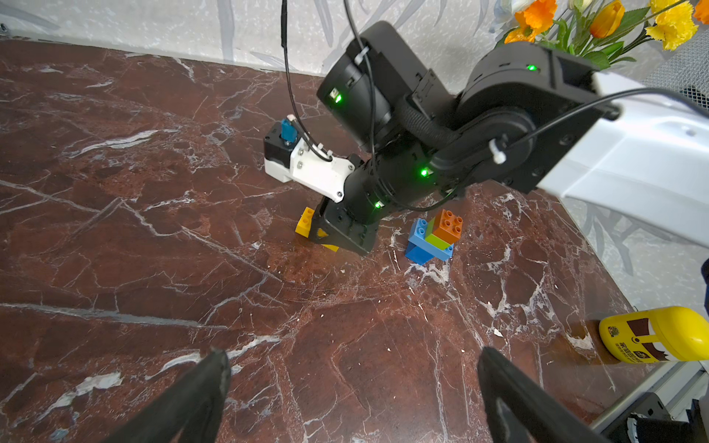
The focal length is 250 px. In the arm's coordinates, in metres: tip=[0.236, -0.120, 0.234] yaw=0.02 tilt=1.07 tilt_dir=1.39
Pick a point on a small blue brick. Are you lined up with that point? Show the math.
Small blue brick: at (417, 237)
Where the gripper would land if lowered straight down: (286, 378)
Gap right in the image ≈ 0.157 m
Gap up in the image ≈ 0.163 m
Image right, in the arm's axes = (cos(yaw), sin(yaw)) = (cos(0.02), sin(0.02)) = (1.000, 0.020)
Image up, in the arm's axes = (-sin(yaw), cos(yaw)) = (-0.020, 1.000)
Move = gap right × image right + gap up × image up = 0.157 × (1.000, 0.020) + 0.163 × (-0.020, 1.000) = (0.154, 0.166) m
Goal = tip + move = (0.236, -0.120) + (0.154, 0.166) = (0.390, 0.046) m
Distance to move = √(0.154² + 0.166²) = 0.226 m
Lined up (within 0.02 m)? 0.226 ≥ 0.02, so no
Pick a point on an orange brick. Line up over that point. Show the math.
Orange brick: at (447, 223)
Where the gripper would land if lowered straight down: (286, 378)
Gap right in the image ≈ 0.178 m
Gap up in the image ≈ 0.164 m
Image right, in the arm's axes = (cos(yaw), sin(yaw)) = (cos(0.02), sin(0.02)) = (1.000, 0.020)
Image up, in the arm's axes = (-sin(yaw), cos(yaw)) = (-0.020, 1.000)
Move = gap right × image right + gap up × image up = 0.178 × (1.000, 0.020) + 0.164 × (-0.020, 1.000) = (0.175, 0.168) m
Goal = tip + move = (0.236, -0.120) + (0.175, 0.168) = (0.411, 0.048) m
Distance to move = √(0.175² + 0.168²) = 0.243 m
Already lined up (within 0.02 m)? 0.243 ≥ 0.02, so no
